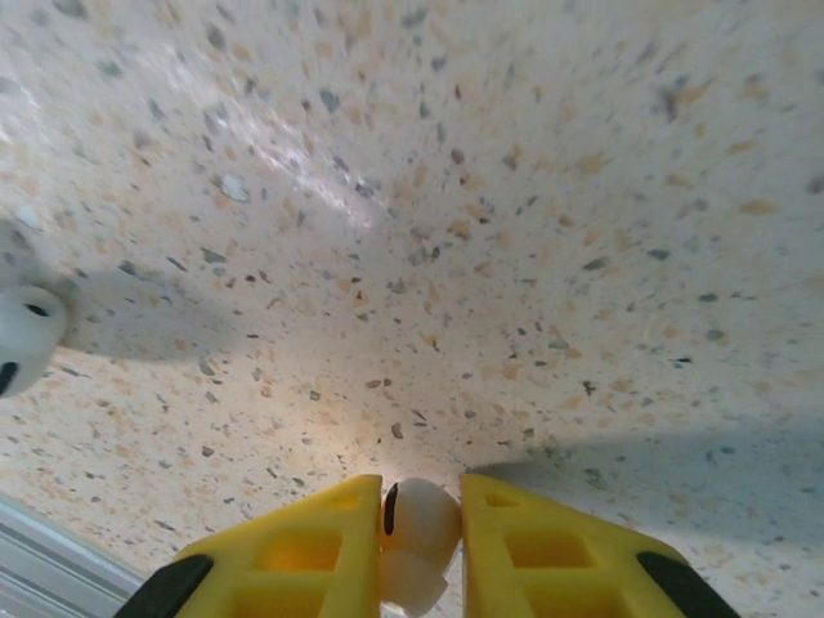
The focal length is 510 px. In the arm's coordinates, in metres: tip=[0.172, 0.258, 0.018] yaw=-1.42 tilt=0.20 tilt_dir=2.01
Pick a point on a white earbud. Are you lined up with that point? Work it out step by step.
White earbud: pixel (415, 541)
Where the gripper would land: (421, 501)
Error right in the image ≈ 0.001 m
Error up in the image ≈ 0.000 m
Image right, in the arm's axes = (cos(yaw), sin(yaw)) = (cos(-1.42), sin(-1.42)) = (0.150, -0.989)
Image up, in the arm's axes = (-sin(yaw), cos(yaw)) = (0.989, 0.150)
Move = error right · image right + error up · image up = 0.001 · (0.150, -0.989) + 0.000 · (0.989, 0.150) = (0.000, -0.001) m
Target = tip + move = (0.172, 0.258) + (0.000, -0.001) = (0.172, 0.257) m
Length of the move = √(0.000² + (-0.001)²) = 0.001 m
Lined up (within 0.02 m)? 0.001 < 0.02, so yes
